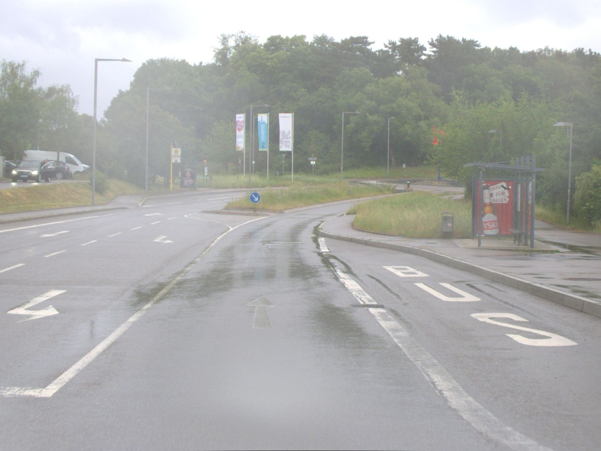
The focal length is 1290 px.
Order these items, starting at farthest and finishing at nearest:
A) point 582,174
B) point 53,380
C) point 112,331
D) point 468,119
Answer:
point 468,119 → point 582,174 → point 112,331 → point 53,380

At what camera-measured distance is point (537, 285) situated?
2006 centimetres

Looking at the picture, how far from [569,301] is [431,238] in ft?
57.0

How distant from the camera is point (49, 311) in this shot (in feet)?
49.3

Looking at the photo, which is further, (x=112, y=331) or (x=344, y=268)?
(x=344, y=268)

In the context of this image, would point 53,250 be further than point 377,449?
Yes

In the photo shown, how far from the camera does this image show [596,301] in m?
17.0

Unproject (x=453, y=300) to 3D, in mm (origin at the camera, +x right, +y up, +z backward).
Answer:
(2068, -1004, -17344)

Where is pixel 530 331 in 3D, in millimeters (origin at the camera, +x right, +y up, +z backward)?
(2446, -1121, -13678)

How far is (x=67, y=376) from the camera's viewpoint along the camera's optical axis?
10.1 metres

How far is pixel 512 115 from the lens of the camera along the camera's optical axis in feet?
255

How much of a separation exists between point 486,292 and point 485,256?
7.85 meters

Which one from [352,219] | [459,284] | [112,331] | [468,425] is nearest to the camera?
[468,425]

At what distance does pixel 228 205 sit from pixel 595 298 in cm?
5309

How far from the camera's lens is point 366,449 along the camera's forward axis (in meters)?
7.37

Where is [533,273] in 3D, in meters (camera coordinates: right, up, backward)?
(3.92, -0.79, -21.62)

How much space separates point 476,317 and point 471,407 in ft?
20.8

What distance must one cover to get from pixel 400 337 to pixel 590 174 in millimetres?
41376

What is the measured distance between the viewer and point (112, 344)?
39.2ft

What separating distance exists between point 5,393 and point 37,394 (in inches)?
10.0

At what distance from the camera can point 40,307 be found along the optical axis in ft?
50.9

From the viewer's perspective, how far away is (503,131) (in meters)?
76.1

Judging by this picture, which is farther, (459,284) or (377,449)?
(459,284)
